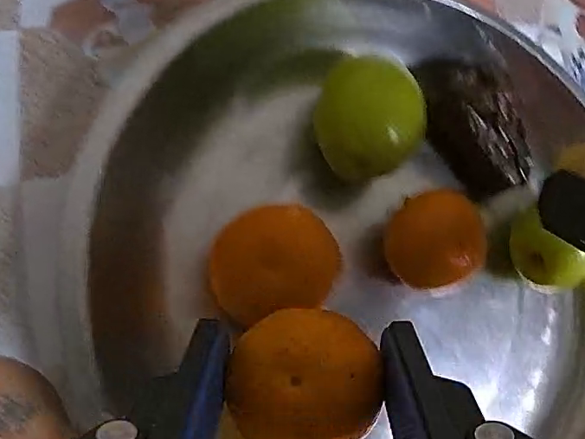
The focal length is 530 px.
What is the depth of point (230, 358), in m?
0.109
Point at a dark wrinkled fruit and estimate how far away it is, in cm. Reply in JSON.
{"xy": [473, 113], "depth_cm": 19.7}
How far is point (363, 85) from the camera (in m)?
0.177
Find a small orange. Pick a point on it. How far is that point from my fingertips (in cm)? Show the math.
Where the fingertips would meet: pixel (296, 331), depth ≈ 13.1 cm
Small orange: pixel (435, 235), depth ≈ 16.9 cm
Ahead = object depth - fingertip depth = 16.9 - 13.1 = 3.8 cm
Right of the fingertips ≈ 4.5 cm
Down from the fingertips ≈ -2.1 cm
Distance = √(ahead² + right² + down²) = √(3.8² + 4.5² + (-2.1)²) = 6.3 cm
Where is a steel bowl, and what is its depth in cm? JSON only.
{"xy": [200, 133], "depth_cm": 17.8}
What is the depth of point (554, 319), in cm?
20.9
